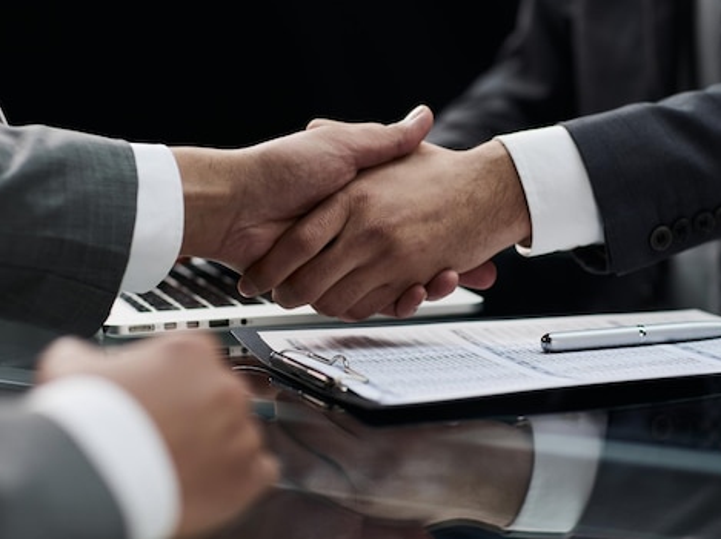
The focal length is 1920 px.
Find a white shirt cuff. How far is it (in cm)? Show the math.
Location: (154, 218)
Edges: (148, 289), (162, 145)
Span in pixels = √((162 − 148)² + (289 − 145)²) = 145 px
True span ≈ 7.4 cm
Depth = focal length × true span ÷ span in pixels = 1920 × 7.4 ÷ 145 = 98.0 cm
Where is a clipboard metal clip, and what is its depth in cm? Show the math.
Location: (317, 367)
Edges: (269, 357), (368, 381)
Span in pixels = √((368 − 269)² + (381 − 357)²) = 102 px
True span ≈ 4.9 cm
Depth = focal length × true span ÷ span in pixels = 1920 × 4.9 ÷ 102 = 92.2 cm
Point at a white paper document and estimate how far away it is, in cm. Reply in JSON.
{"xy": [523, 357], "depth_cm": 96.1}
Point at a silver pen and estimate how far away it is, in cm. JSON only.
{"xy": [638, 335], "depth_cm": 99.3}
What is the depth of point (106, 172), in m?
0.96
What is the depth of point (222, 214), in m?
1.04
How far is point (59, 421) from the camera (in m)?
0.68
